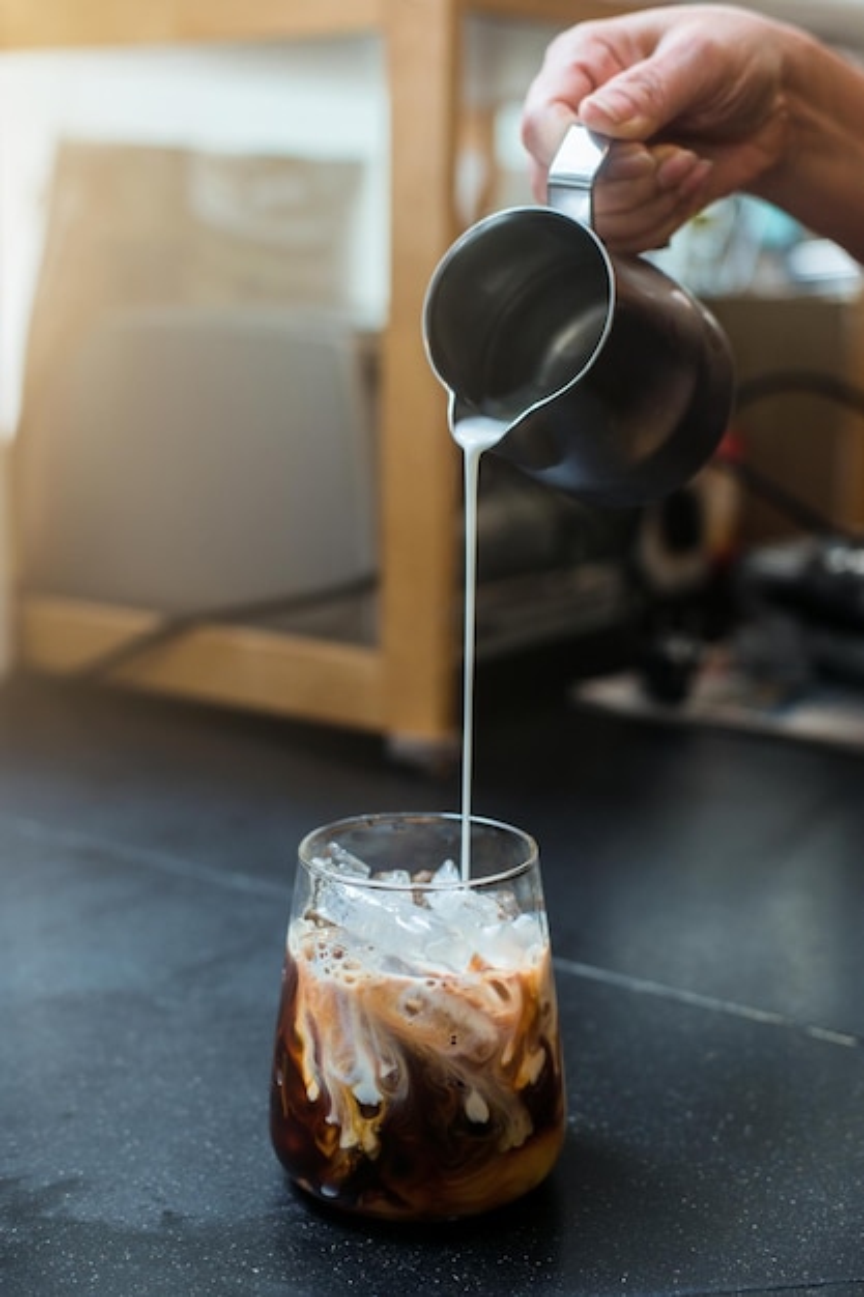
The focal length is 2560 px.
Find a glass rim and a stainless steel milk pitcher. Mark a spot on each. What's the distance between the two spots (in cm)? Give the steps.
Glass rim: at (417, 815), depth ≈ 79.7 cm
Stainless steel milk pitcher: at (577, 347), depth ≈ 82.7 cm
Offset across the image ≈ 15.8 cm
Depth offset = 82.7 − 79.7 = 3.0 cm
Distance = √(offset across the image² + depth offset²) = √(15.8² + 3.0²) = 16.1 cm
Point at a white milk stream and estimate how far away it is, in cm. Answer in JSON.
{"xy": [471, 452], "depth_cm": 78.6}
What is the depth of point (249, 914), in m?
1.001
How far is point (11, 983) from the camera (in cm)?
92.1
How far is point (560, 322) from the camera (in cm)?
83.2
